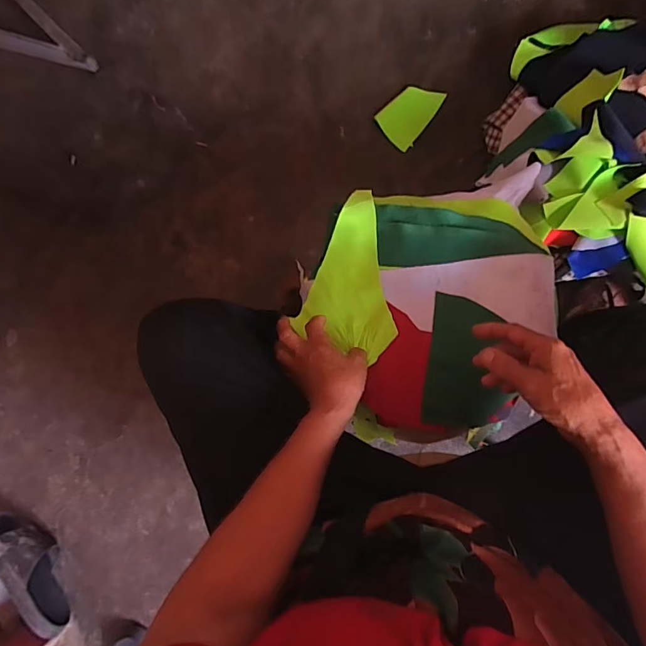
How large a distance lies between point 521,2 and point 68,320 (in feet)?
4.05

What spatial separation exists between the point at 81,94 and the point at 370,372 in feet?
3.50

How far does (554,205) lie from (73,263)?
1.06m

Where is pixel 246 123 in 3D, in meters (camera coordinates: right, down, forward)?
(-0.170, -0.453, 1.015)

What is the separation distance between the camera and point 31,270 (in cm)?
110.3

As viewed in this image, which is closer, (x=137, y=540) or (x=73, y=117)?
(x=137, y=540)

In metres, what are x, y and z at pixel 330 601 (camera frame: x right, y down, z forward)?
(0.006, 0.194, 0.280)

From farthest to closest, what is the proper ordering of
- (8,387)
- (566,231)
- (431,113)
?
1. (8,387)
2. (431,113)
3. (566,231)

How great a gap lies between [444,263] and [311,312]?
0.19m

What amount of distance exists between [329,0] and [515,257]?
33.73 inches

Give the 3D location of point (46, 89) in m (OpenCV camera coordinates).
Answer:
(-0.670, -0.568, 1.137)

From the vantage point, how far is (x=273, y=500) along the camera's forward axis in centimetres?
36.3

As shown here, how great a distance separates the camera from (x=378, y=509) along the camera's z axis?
1.182 ft

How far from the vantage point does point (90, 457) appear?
99.2 centimetres

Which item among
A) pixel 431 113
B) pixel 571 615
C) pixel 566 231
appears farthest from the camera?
pixel 431 113

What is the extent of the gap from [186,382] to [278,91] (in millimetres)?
824

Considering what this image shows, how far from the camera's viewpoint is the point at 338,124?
0.97m

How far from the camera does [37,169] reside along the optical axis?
1109 millimetres

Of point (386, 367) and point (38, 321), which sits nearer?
point (386, 367)

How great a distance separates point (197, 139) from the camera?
1.04 meters

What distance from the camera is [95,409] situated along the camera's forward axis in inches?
39.51

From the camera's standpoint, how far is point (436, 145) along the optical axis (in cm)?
90.5

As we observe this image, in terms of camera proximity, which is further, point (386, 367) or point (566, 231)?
point (566, 231)
